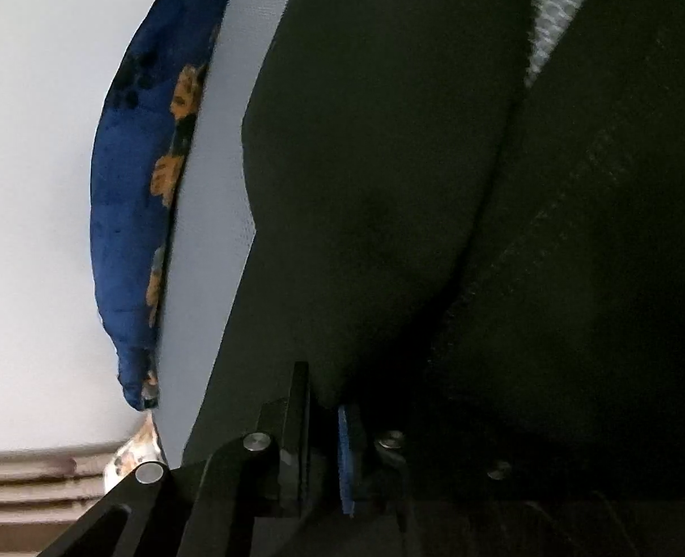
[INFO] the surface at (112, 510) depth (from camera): 49 millimetres
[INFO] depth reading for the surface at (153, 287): 447 millimetres
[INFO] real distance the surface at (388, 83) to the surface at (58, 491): 1359 millimetres
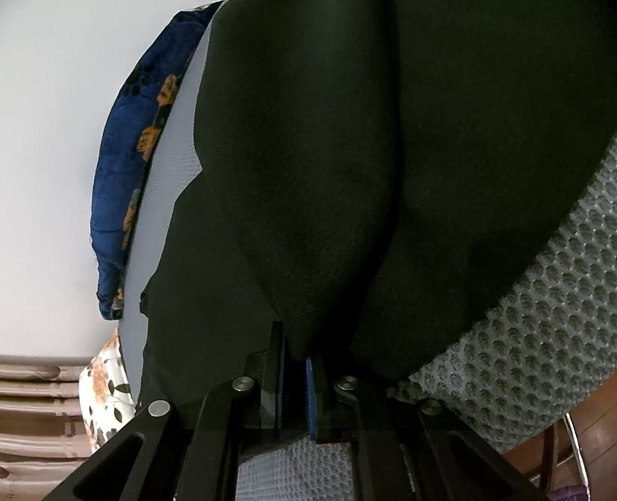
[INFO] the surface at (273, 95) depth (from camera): 109 millimetres
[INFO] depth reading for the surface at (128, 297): 555 millimetres
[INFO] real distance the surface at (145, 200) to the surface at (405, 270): 516 millimetres
